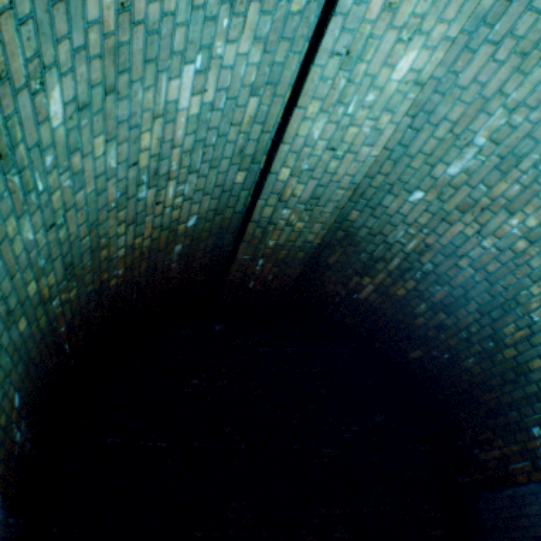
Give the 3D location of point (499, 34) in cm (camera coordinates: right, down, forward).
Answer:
(138, -141, 324)

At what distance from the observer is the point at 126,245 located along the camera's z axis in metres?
3.79

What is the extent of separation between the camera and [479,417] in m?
4.85

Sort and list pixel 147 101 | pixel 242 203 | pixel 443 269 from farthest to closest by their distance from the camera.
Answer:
pixel 443 269
pixel 242 203
pixel 147 101

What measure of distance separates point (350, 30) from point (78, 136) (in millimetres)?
1728

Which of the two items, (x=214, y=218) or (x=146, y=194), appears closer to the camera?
(x=146, y=194)

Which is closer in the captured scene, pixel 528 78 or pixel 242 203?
pixel 528 78

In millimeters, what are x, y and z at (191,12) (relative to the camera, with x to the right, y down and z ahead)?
(-433, -1323, 2596)

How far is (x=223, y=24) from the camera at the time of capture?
279cm

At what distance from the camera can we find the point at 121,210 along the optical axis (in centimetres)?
337

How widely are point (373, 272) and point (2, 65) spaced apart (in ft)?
13.3

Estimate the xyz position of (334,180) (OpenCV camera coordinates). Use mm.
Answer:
(516, -719, 4077)

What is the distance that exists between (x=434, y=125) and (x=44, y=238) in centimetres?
292

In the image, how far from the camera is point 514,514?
4.33 meters

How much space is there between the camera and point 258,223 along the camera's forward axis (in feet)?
14.5

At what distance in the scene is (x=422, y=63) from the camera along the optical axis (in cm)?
327

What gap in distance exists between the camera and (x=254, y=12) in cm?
284

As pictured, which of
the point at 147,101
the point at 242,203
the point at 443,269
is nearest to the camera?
the point at 147,101

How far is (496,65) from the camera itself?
3376mm

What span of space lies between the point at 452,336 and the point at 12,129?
175 inches

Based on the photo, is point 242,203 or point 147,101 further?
point 242,203

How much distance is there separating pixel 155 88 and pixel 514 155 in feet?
8.69

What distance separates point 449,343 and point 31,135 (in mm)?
4415
